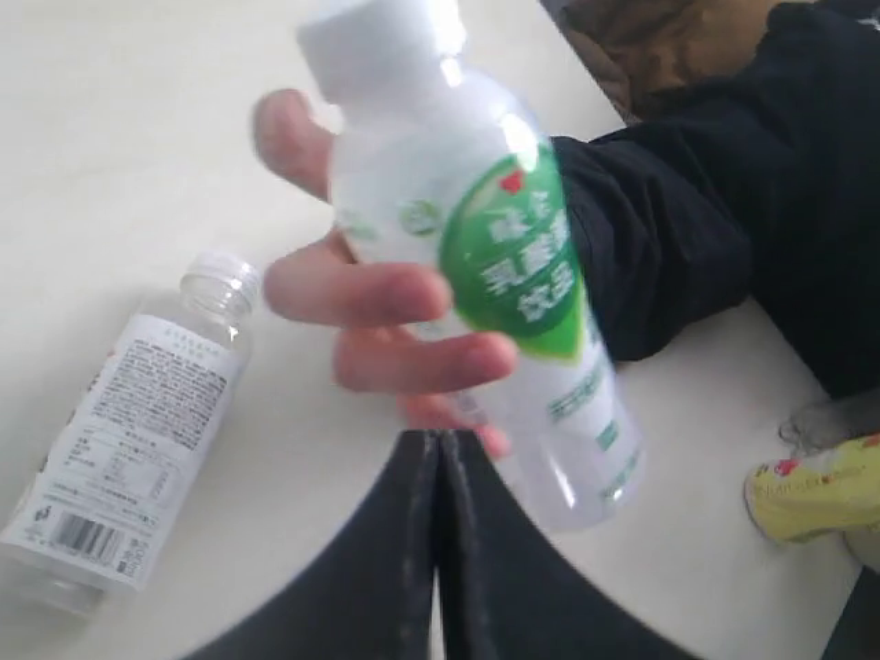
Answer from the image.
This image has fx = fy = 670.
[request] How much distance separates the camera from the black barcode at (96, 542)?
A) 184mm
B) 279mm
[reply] B
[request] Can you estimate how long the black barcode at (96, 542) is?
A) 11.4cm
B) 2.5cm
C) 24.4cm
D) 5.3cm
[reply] B
